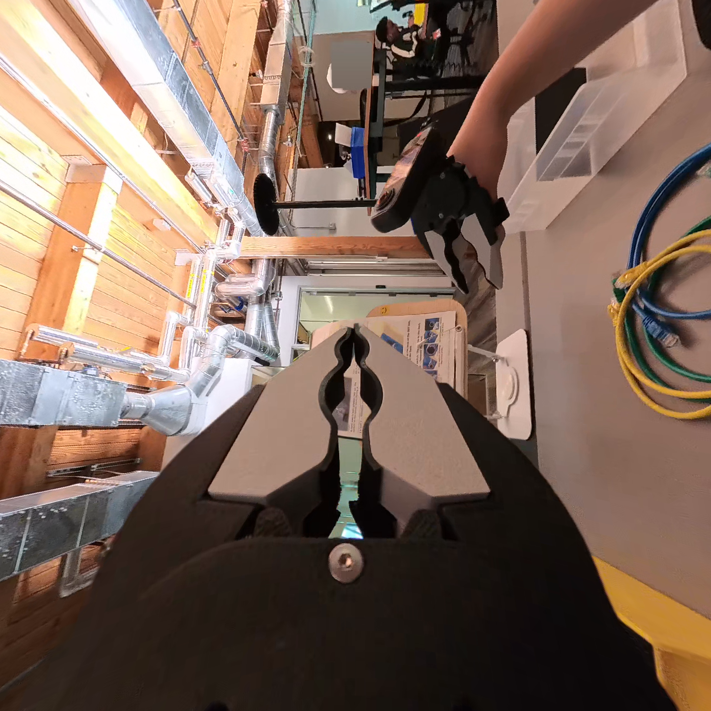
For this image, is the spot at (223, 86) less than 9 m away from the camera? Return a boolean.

true

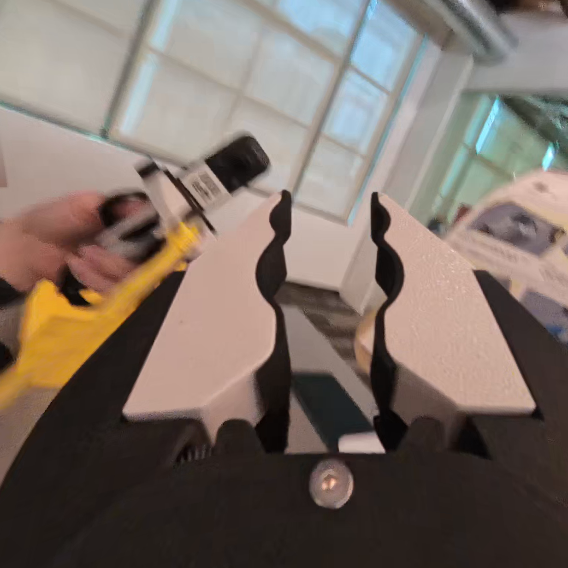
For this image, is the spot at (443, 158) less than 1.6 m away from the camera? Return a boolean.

false

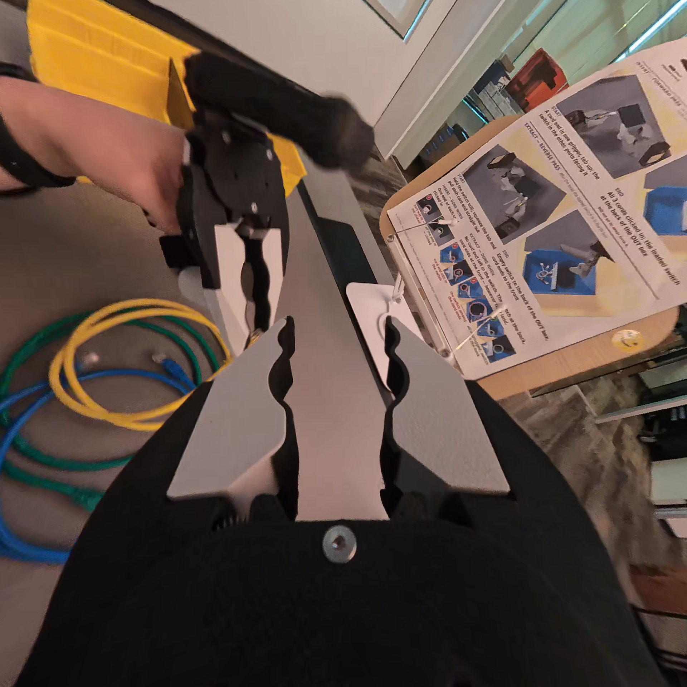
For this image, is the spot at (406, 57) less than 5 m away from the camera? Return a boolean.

true

